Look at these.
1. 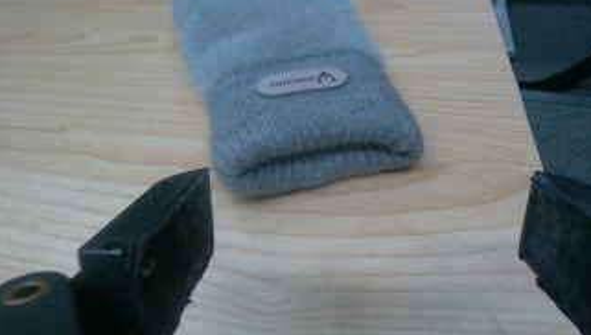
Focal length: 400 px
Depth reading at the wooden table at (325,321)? About 12.7 centimeters
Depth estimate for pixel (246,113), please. About 15.6 centimeters
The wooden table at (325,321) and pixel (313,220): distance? About 4.1 centimeters
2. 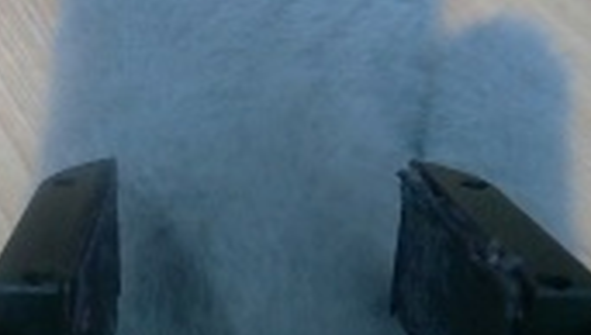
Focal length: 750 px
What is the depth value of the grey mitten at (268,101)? About 15.8 centimeters
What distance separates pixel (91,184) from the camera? About 9.3 centimeters
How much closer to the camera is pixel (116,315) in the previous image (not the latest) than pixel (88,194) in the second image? 2.4 centimeters
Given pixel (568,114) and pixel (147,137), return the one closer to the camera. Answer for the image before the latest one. Pixel (147,137)
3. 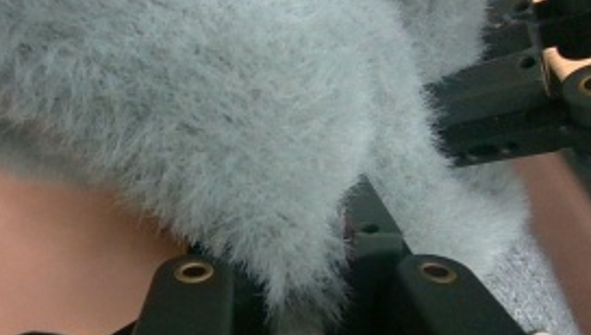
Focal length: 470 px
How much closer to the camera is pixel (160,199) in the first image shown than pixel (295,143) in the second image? 7.1 centimeters
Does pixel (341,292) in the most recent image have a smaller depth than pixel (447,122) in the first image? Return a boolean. True
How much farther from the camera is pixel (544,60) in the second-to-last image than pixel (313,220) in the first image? 2.6 centimeters
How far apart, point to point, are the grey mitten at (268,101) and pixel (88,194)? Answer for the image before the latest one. About 7.3 centimeters
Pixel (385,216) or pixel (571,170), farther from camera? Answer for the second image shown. Pixel (571,170)
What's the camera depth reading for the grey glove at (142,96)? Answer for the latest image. About 7.3 centimeters
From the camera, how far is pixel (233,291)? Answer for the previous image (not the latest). About 12.5 centimeters
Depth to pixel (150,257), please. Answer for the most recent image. About 17.3 centimeters
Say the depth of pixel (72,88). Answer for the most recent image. About 7.0 centimeters
